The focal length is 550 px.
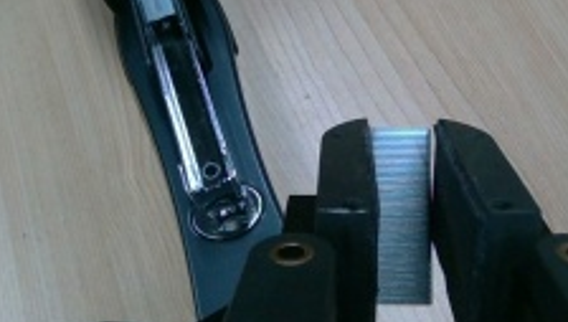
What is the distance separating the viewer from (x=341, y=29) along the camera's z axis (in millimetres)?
276

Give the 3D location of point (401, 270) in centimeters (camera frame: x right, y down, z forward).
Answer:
(2.2, 2.0, 10.0)

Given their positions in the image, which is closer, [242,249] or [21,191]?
[242,249]

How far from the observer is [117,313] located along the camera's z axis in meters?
0.231

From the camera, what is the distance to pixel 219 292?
0.215m

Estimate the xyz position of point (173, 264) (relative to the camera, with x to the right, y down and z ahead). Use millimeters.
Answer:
(-44, 42, 236)

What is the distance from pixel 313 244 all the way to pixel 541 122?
207 mm

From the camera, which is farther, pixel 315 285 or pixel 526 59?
pixel 526 59

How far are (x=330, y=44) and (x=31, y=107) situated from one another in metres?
0.145

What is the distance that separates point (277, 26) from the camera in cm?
28.1

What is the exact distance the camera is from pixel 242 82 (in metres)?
0.269

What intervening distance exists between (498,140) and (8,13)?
255mm

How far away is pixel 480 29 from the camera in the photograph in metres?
0.267

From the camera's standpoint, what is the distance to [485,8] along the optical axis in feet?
0.893

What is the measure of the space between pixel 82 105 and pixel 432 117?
6.49 inches

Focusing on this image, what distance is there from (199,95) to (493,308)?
0.165 m

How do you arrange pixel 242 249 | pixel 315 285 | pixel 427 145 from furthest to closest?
pixel 242 249, pixel 427 145, pixel 315 285

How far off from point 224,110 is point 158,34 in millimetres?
42

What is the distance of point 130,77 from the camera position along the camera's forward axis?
10.26 inches

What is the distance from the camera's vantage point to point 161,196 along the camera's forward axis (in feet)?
0.818

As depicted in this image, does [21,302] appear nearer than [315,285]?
No

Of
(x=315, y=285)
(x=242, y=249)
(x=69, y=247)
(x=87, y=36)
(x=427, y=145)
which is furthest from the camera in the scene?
(x=87, y=36)

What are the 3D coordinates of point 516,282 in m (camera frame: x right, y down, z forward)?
(0.032, 0.017, 0.073)
